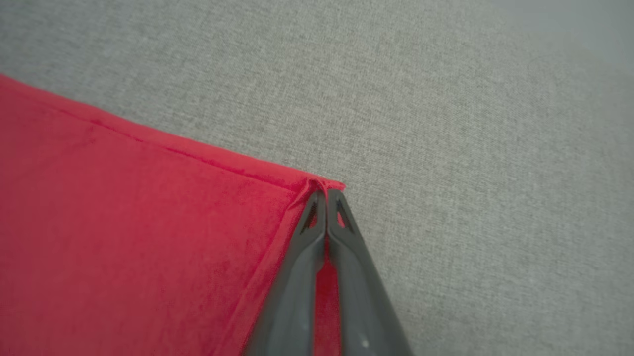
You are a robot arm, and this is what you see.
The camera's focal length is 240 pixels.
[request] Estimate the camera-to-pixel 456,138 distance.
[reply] about 13.0 centimetres
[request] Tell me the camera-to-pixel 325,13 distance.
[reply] about 13.9 centimetres
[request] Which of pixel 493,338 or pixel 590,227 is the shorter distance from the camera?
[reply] pixel 493,338
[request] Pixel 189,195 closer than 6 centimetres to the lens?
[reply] no
